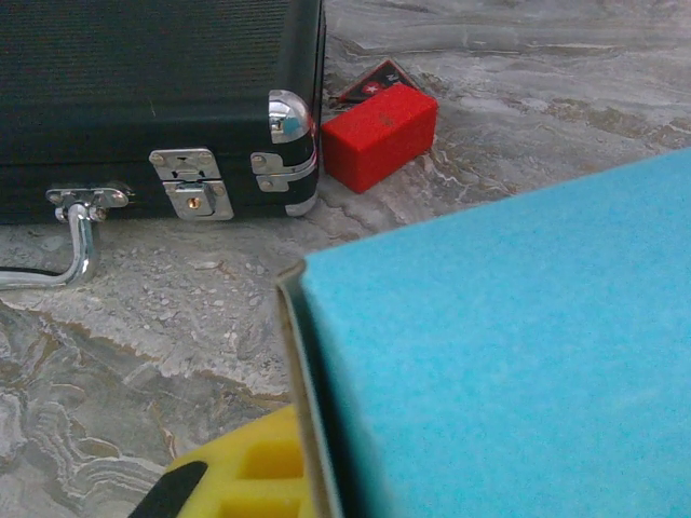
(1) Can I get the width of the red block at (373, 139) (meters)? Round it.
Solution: I'd put it at 0.04 m.
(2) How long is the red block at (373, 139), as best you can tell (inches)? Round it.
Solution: Approximately 3 in.
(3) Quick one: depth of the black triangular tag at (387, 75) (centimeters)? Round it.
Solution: Maybe 29 cm.
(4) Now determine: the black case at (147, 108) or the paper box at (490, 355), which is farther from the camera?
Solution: I'd go with the black case.
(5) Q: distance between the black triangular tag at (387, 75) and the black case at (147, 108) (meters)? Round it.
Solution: About 0.17 m.
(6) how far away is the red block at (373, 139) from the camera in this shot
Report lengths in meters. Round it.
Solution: Looks like 0.21 m.
